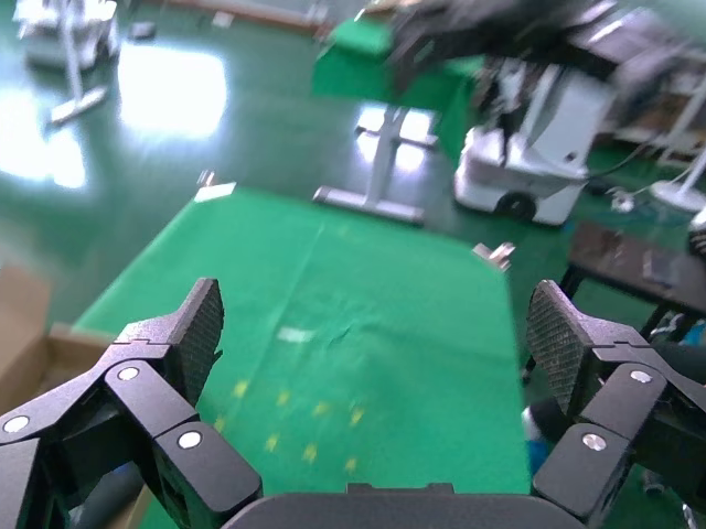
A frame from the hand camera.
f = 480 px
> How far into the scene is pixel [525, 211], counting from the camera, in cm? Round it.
249cm, roughly.
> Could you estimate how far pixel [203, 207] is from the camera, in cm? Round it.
Roughly 88cm.
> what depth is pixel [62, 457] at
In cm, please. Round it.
The depth is 9cm.
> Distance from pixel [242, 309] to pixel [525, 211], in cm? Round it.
I get 211cm.
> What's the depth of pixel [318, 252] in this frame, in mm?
Depth: 810mm.
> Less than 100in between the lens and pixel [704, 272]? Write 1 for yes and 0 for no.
1
